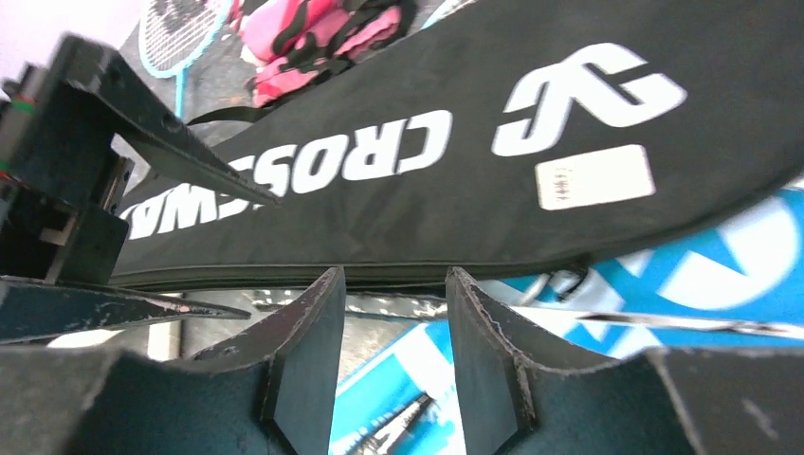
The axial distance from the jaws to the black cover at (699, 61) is 157 millimetres.
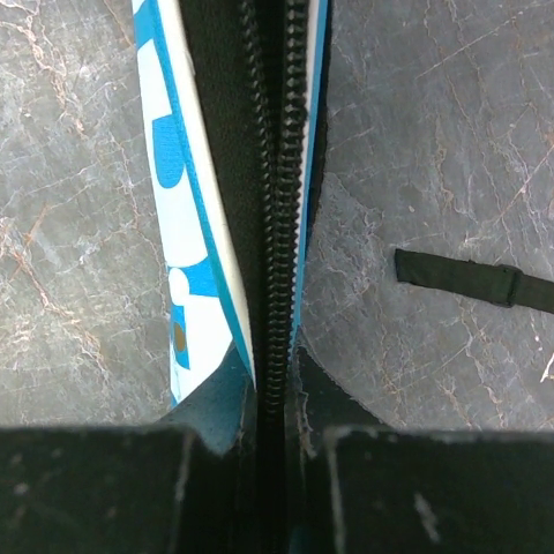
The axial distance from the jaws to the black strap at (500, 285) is 95 millimetres.
